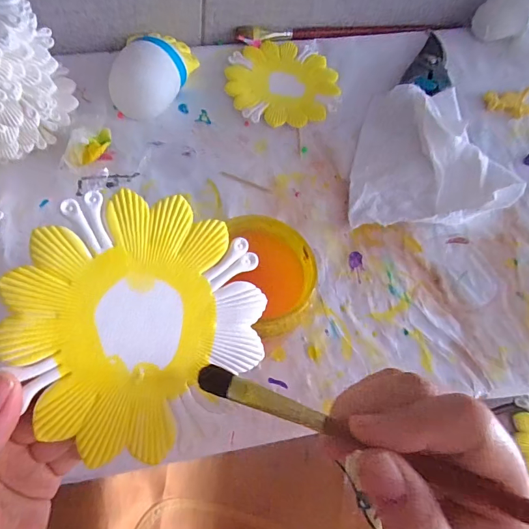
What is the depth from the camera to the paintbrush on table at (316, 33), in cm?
46.4
